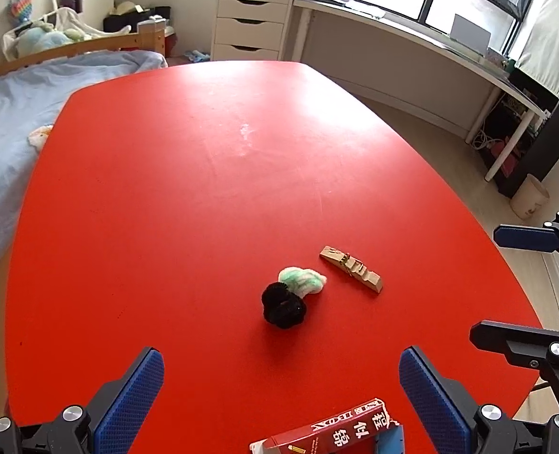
<question>Let me check the distance from point x=46, y=157 to the black fuzzy ball @ x=283, y=306. [cm]
If it isn't there, say skip.</question>
<answer>They're about 36.3 centimeters apart.</answer>
<question>Compared with point x=287, y=440, is point x=443, y=123 farther from the camera? Answer yes or no.</question>
<answer>yes</answer>
<question>Tell me whether point x=232, y=277 is closer to the camera than the torn red cardboard carton. Answer yes or no. If it isn't there, say skip.</question>
<answer>no</answer>
<question>Based on this photo, what's the distance between point x=145, y=117 and point x=145, y=307? [cm]</question>
<answer>Roughly 29.2 centimeters.</answer>
